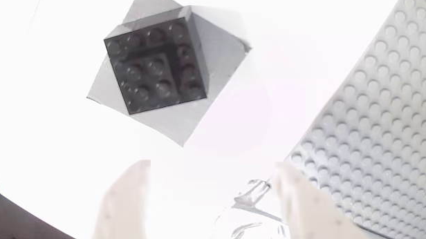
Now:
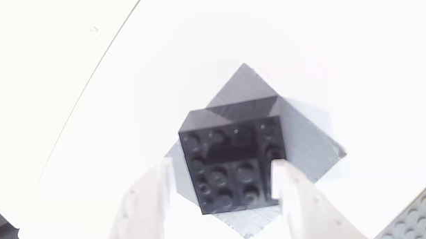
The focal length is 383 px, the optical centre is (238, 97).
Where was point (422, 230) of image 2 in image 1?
[356, 123]
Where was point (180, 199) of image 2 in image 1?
[115, 115]
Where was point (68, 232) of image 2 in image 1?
[35, 170]
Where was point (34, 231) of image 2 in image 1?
[8, 179]
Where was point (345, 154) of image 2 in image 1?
[250, 48]
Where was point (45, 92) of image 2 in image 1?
[0, 46]
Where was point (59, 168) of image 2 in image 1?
[18, 110]
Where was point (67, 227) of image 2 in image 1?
[33, 166]
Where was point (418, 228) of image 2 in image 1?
[351, 122]
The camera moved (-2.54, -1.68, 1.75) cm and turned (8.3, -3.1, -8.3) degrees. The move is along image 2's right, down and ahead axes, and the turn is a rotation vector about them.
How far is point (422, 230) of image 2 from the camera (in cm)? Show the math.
In image 1: (356, 123)
Lens distortion: too large to triangulate
Depth ≈ 14.2 cm
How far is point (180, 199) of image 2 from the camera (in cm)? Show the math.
In image 1: (115, 115)
Lens distortion: too large to triangulate
Depth ≈ 14.6 cm
